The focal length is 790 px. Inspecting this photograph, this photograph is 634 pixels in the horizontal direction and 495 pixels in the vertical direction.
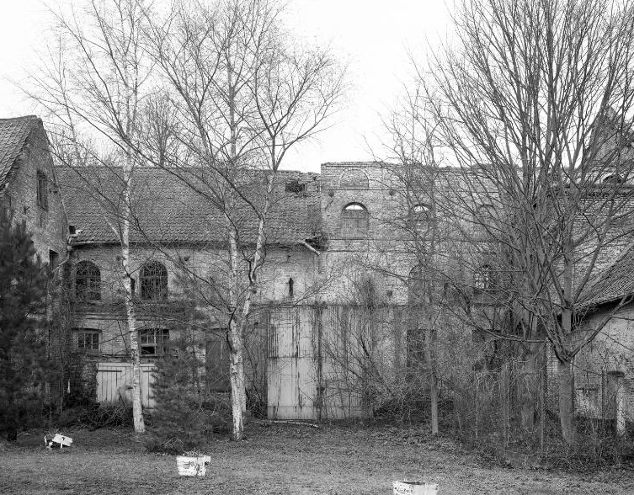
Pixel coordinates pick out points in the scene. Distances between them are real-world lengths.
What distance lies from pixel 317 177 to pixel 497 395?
15.2m

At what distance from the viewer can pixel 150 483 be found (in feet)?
41.3

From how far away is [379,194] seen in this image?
2826cm

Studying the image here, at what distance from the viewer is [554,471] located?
1365cm

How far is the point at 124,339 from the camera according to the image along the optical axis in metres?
25.7

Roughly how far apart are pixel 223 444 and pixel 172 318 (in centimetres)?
358

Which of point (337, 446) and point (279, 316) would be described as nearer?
point (337, 446)

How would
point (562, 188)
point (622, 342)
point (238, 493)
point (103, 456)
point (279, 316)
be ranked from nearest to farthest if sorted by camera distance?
point (238, 493) < point (562, 188) < point (103, 456) < point (622, 342) < point (279, 316)

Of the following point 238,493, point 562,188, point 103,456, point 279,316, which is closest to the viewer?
point 238,493

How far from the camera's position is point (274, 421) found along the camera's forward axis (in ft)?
76.5

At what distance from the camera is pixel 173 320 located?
20.7 metres

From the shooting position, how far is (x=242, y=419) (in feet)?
66.9

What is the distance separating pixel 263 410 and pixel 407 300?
552 centimetres

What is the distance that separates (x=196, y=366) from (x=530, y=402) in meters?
7.58

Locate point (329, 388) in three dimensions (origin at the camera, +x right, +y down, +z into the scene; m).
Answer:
(0.39, 4.24, 23.85)

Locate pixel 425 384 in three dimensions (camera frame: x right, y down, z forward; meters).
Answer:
(3.04, 3.83, 22.06)

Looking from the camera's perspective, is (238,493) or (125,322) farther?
(125,322)

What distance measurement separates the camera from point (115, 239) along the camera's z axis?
27.8 metres

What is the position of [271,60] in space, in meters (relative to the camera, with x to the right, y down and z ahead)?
(-1.10, -4.55, 19.16)

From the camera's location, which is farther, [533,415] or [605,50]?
[533,415]

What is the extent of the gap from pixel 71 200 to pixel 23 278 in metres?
12.3

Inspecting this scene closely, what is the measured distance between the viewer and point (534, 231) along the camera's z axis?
14.3m

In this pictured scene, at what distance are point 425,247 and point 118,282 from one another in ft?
34.8
